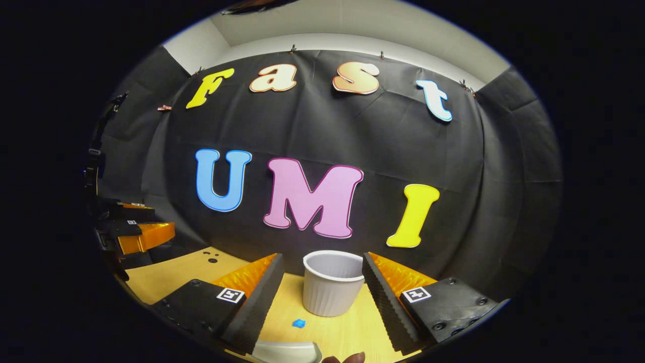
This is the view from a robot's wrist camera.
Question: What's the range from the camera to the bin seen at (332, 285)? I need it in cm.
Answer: approx. 33.9 centimetres

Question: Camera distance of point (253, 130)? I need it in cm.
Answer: approx. 56.4 centimetres

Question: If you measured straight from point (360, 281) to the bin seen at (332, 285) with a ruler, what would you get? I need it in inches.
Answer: approx. 3.0 inches

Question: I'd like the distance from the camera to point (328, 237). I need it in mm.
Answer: approx. 561 millimetres

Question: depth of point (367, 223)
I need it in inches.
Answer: approx. 21.2 inches

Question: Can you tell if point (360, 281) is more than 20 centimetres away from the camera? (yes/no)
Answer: yes

